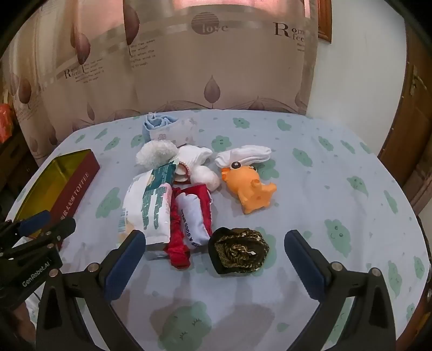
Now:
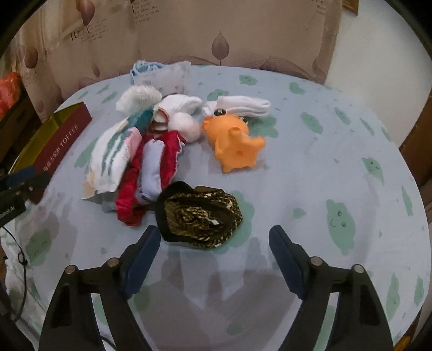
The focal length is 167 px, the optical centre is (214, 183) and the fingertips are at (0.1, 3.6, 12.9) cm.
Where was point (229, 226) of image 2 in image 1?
[262, 254]
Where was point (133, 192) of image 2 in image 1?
[182, 241]
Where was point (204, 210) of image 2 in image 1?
[242, 245]
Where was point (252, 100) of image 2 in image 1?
[257, 150]
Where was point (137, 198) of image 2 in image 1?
[187, 245]
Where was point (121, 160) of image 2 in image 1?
[166, 214]
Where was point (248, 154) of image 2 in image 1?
[264, 198]
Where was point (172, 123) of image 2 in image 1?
[196, 177]
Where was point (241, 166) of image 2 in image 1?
[259, 207]
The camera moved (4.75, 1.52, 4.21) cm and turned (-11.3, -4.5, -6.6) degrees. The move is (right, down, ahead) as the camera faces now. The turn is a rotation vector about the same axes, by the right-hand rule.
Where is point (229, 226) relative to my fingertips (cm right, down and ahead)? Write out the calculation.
Match in image 1: (262, 254)
Lens distortion: too large to triangulate
Depth by eye ≈ 13.7 cm
Right of the camera = (x − centre x) × depth ÷ focal length = (229 − 214) × 13.7 ÷ 167 = 1.2 cm
Down from the camera = (y − centre y) × depth ÷ focal length = (226 − 183) × 13.7 ÷ 167 = 3.5 cm
Offset = (right, down, depth) − fingertips = (1.2, 3.5, 13.7) − (0.1, 3.6, 12.9) = (1.1, -0.1, 0.8) cm
Is that point where the fingertips would close? maybe
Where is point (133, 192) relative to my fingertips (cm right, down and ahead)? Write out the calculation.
Match in image 1: (182, 241)
Lens distortion: too large to triangulate
Depth by eye ≈ 13.8 cm
Right of the camera ≈ -7.3 cm
Down from the camera ≈ 0.8 cm
Offset = (right, down, depth) − fingertips = (-7.3, 0.8, 13.8) − (0.1, 3.6, 12.9) = (-7.4, -2.8, 0.9) cm
Is that point where the fingertips would close? no
